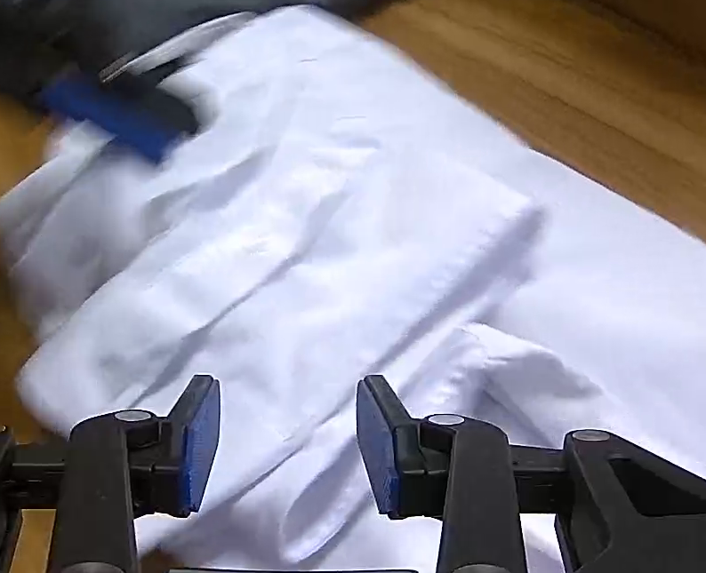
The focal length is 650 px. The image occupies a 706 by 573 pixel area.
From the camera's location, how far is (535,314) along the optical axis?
0.25m

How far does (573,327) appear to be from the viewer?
247 millimetres

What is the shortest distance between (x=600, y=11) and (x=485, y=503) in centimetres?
40.6

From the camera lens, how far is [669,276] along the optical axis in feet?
0.83

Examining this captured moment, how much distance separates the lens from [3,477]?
75 mm

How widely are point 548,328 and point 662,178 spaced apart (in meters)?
0.12

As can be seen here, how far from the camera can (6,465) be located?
0.251 feet

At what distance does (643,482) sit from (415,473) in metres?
0.03

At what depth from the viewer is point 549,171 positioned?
30.1 centimetres

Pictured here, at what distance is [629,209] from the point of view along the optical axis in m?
0.28

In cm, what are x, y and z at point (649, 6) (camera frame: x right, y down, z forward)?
(19.1, -17.0, 36.3)

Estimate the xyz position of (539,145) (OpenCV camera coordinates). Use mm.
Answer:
(97, -71, 328)

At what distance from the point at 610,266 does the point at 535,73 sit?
15.3 cm

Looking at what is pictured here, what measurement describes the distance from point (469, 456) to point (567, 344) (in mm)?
171

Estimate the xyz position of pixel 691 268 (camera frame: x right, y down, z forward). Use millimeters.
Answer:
(142, -5, 253)

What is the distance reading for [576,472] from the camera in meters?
0.08

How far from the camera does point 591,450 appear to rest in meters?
0.09

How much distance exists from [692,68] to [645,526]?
1.195 ft
